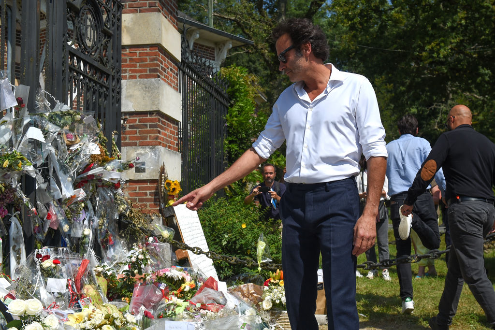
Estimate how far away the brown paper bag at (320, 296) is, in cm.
499.2
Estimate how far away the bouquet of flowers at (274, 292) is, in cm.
459.0
